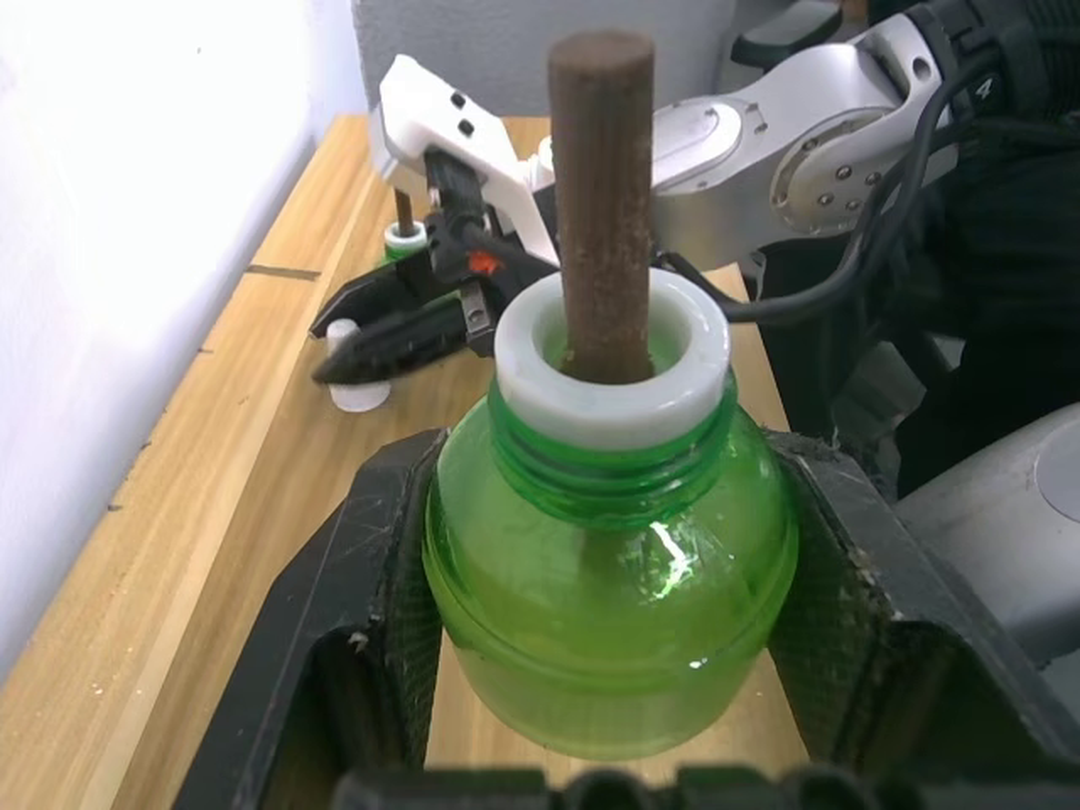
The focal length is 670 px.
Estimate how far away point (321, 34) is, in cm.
54.4
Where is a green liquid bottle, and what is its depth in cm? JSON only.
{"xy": [613, 539], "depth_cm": 6.4}
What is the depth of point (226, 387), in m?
0.325
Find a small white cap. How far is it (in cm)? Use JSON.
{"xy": [350, 397], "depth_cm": 30.4}
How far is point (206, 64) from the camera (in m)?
0.368
